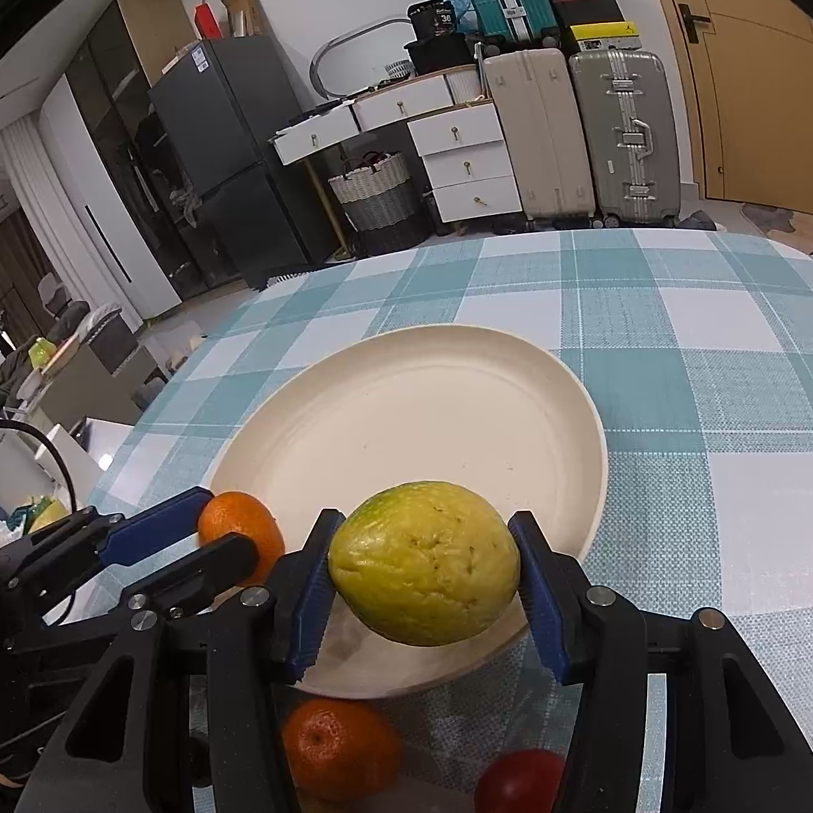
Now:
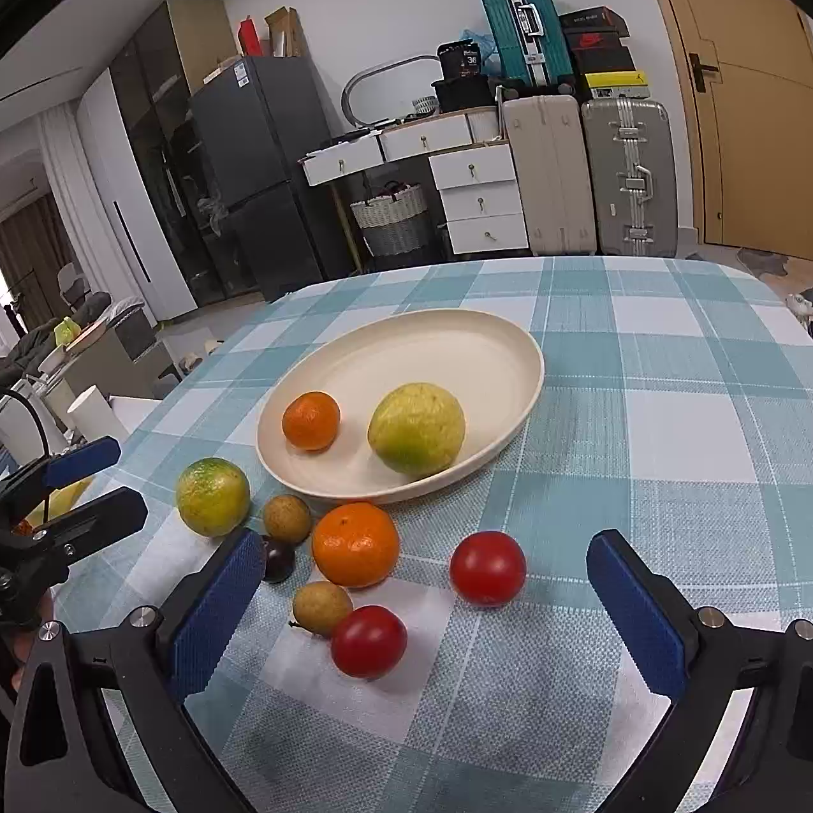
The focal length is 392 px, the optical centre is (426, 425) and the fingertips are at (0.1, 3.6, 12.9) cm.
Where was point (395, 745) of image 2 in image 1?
out of view
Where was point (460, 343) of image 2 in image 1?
[465, 374]
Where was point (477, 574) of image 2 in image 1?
out of view
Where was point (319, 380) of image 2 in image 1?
[281, 434]
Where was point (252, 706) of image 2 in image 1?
out of view
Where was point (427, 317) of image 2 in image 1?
[417, 337]
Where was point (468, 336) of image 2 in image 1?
[475, 363]
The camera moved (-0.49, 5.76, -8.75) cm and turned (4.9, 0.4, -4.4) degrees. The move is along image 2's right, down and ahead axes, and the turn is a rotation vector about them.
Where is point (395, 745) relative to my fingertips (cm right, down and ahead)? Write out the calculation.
In image 1: out of view, so can't triangulate
Estimated depth ≈ 11.3 cm
Right of the camera ≈ -1.2 cm
Down from the camera ≈ 12.3 cm
Offset = (right, down, depth) − fingertips = (-1.2, 12.3, 11.3) − (0.1, 3.6, 12.9) = (-1.3, 8.7, -1.6) cm
Is that point where the fingertips would close? no
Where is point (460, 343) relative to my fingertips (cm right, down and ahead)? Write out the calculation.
In image 1: (465, 374)
Lens distortion: small
Without the rotation = (465, 374) rotated by (-4.9, -0.4, 4.4) degrees = (464, 411)
Parallax in y = 411 − 343 = 68 px
Pixels from centre = 411 − 425 = -14 px
Depth = (focal length × move down − pixels from centre × move ahead) ÷ parallax = (392 × 5.76 − (-14) × (-8.75)) ÷ 68 = (2257.92 − 122.5) ÷ 68 = 2135.42 ÷ 68 = 31.4 cm
Right of the camera ≈ 2.8 cm
Down from the camera ≈ -6.8 cm
Offset = (right, down, depth) − fingertips = (2.8, -6.8, 31.4) − (0.1, 3.6, 12.9) = (2.7, -10.4, 18.5) cm
Is that point where the fingertips would close? no
